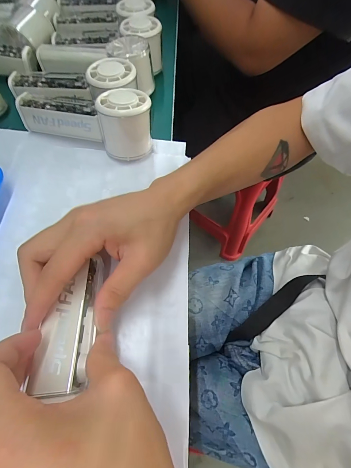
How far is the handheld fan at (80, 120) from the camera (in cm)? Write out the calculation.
Opposite edges: (17, 109), (151, 106)
Real size ≈ 15.2 cm
Size in the image = √((151 − 17)² + (109 − 106)²) = 134 px
Focal length ≈ 260 px
Depth = focal length × real size ÷ size in the image = 260 × 15.2 ÷ 134 = 29.5 cm
